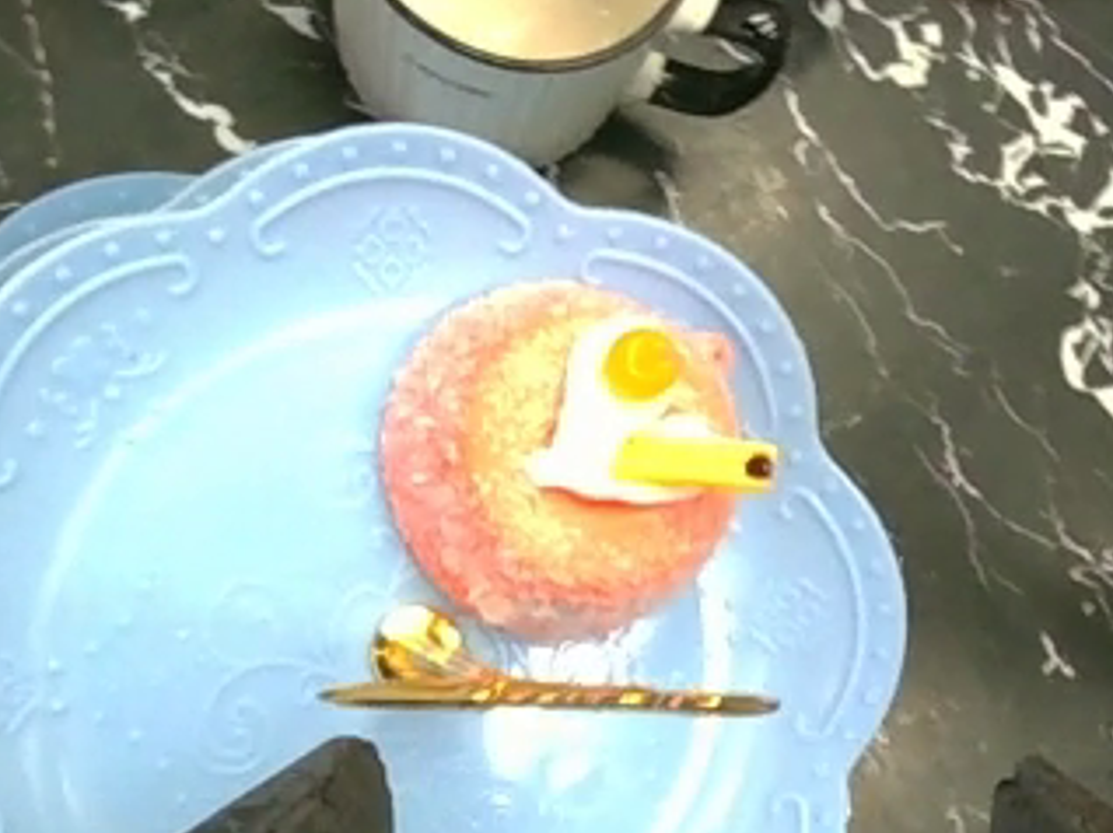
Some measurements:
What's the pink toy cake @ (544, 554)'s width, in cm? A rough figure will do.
5 cm
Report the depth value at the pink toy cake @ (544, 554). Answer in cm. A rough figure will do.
22 cm
